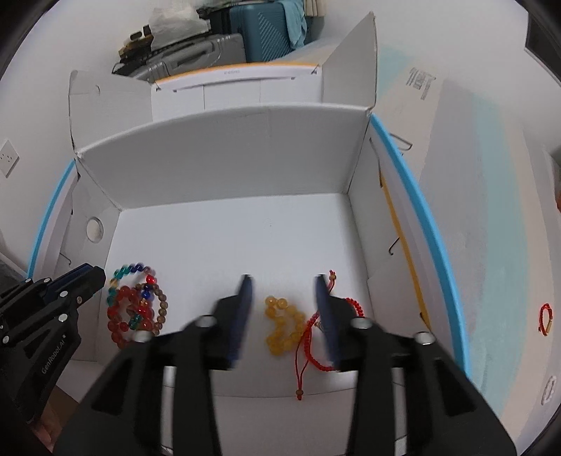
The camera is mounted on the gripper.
In this image, the depth of the open white cardboard box near x=224, y=158 is roughly 20.6 cm.
Looking through the camera, pixel x=184, y=253 is about 22.3 cm away.
The depth of pixel x=160, y=105 is 32.7 cm.
Straight-line distance, pixel x=259, y=267 to pixel x=217, y=166: 11.5 cm.
Between pixel x=305, y=365 and pixel x=217, y=166, the object deeper in the scene is pixel x=217, y=166.
By my estimate, pixel x=188, y=101 is 33.4 cm from the camera.
